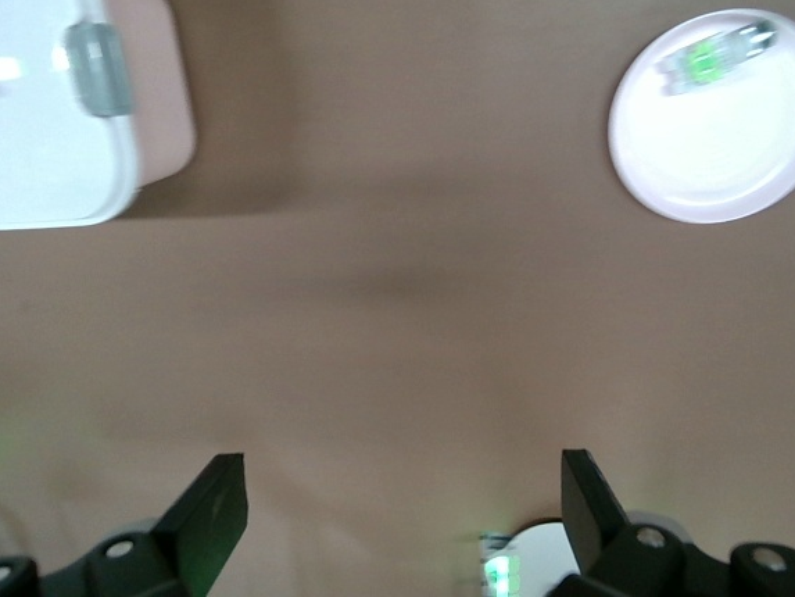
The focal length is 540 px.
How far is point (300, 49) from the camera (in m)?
0.526
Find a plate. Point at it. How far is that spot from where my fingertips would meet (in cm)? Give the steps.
Where the fingertips would meet: pixel (403, 461), depth ≈ 16.4 cm
Plate: pixel (711, 153), depth ≈ 50.0 cm
Forward = object depth - fingertip depth = 50.0 - 16.4 = 33.6 cm
Right of the fingertips ≈ 26.6 cm
Down from the fingertips ≈ -16.5 cm
Total distance = sqrt(forward^2 + right^2 + down^2) = sqrt(33.6^2 + 26.6^2 + (-16.5)^2) = 45.9 cm
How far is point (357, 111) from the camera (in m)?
0.537
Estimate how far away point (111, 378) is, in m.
0.689
